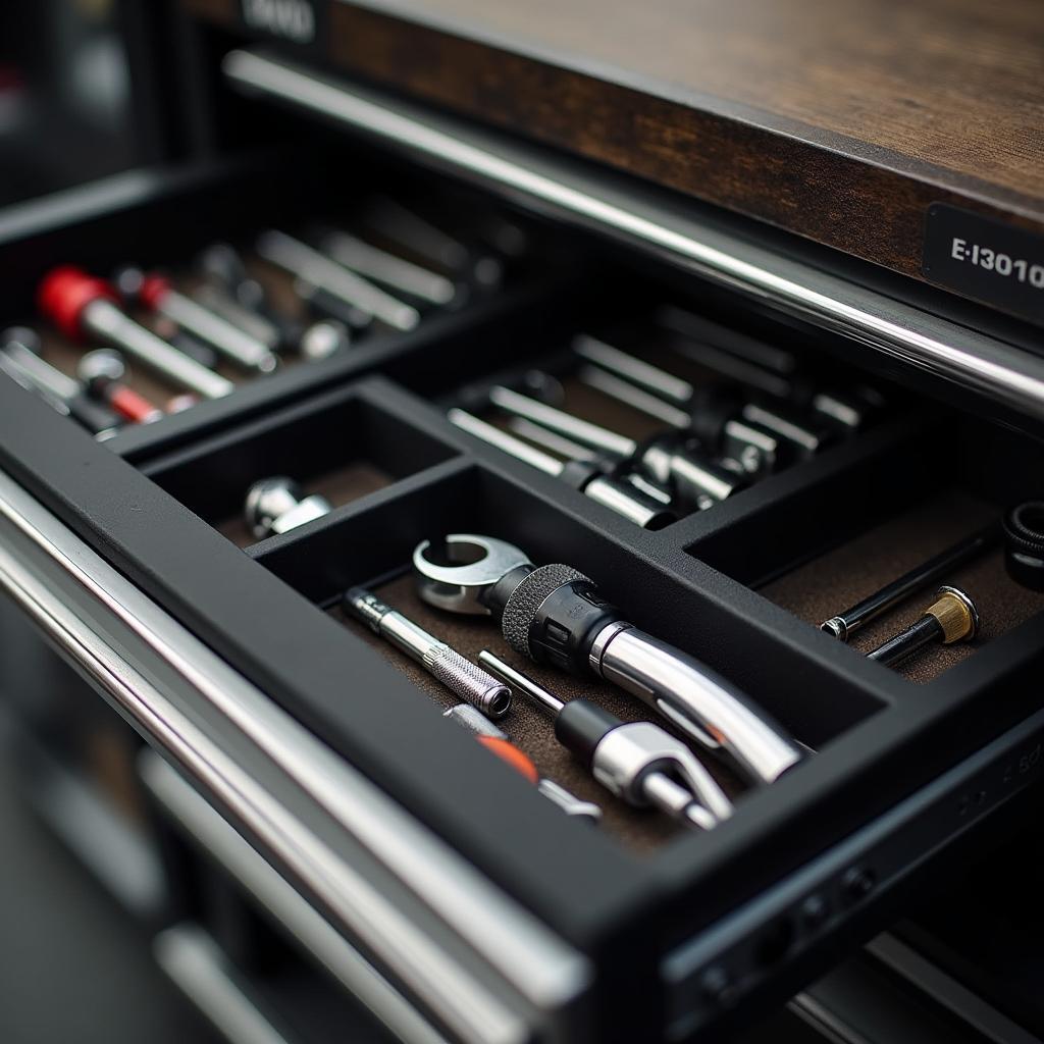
> The silver chrome tool near (598, 643) is how far from the camera? A rough figure will do.
93 cm
> I'd like to know which is nearer the camera: the surface at (258, 659) or the black metal rod near (909, 584).
the surface at (258, 659)
> Q: distance between the silver chrome tool near (598, 643) and the surface at (83, 544)? A rough figure will do.
23 cm
> What depth would a depth sensor at the camera report for the screwdriver shaft near (431, 654)? A rough figure will do.
97 cm
> Estimate how far from the lens the brass tipped punch near (932, 627) is. A rough figure will do.
97 cm
> Let me know the depth of the surface at (83, 544). A rough figure will do.
96 cm
> What's the range from the camera to the surface at (379, 696)? A rough figure will do.
84 cm
> Find the distance between the surface at (229, 701) and the camera. A rough figure will do.
87 cm
